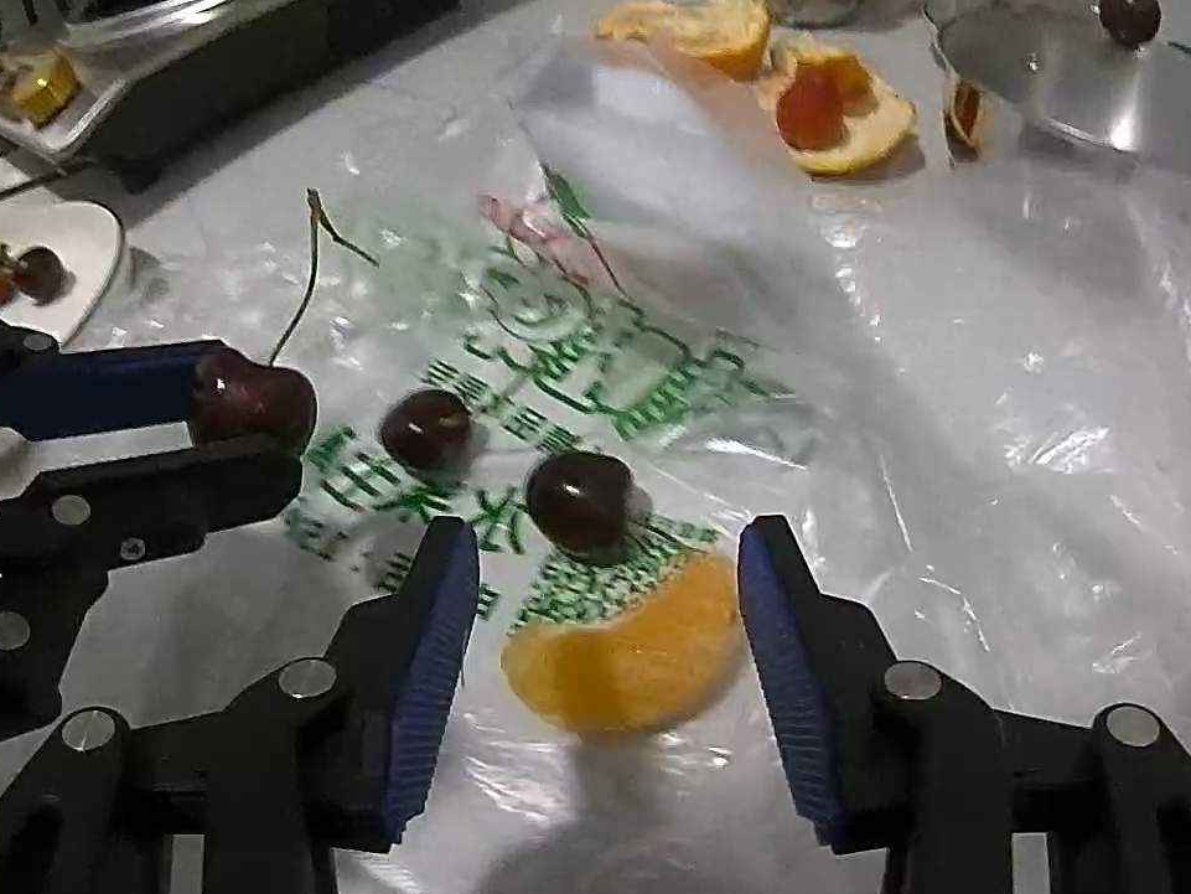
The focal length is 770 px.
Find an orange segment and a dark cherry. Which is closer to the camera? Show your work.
Orange segment: pixel (641, 672), depth ≈ 16.0 cm
Dark cherry: pixel (428, 432), depth ≈ 21.2 cm
Depths: 16.0 < 21.2
Closer: orange segment
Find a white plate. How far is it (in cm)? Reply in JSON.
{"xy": [76, 231], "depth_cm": 31.3}
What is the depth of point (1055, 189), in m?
0.264
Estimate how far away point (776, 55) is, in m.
0.383
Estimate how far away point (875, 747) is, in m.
0.070
